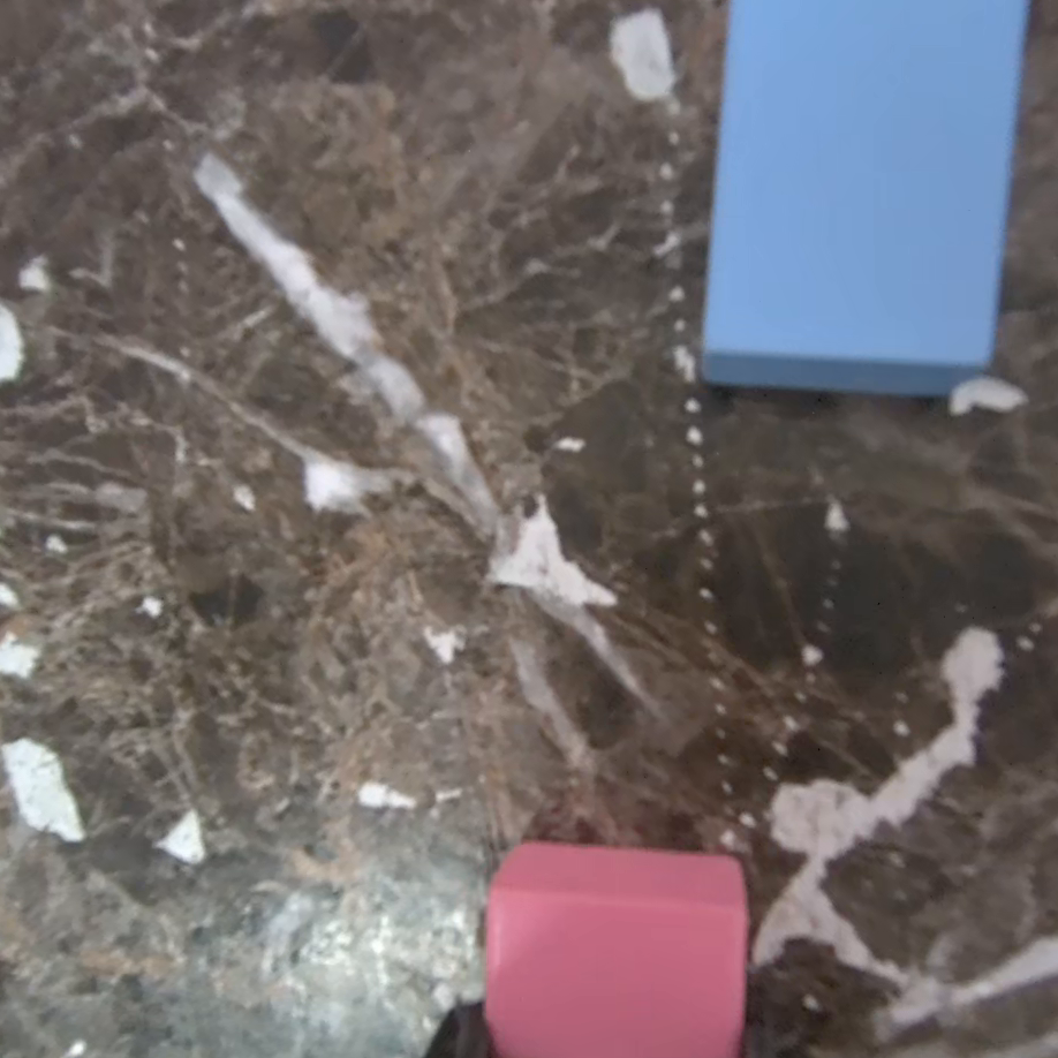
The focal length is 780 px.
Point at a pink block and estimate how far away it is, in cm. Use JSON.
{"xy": [617, 968], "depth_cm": 8.5}
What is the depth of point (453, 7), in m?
0.096
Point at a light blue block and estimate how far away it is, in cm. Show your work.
Pixel: (863, 155)
Endpoints: (718, 137), (1013, 161)
Apparent span = sqrt((1013 - 718)^2 + (161 - 137)^2) = 296 px
Actual span ≈ 2.9 cm
Distance from the camera = focal length * actual span / apparent span = 780 * 2.9 / 296 = 7.6 cm
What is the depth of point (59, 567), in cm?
10.7
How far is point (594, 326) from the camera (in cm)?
9.6
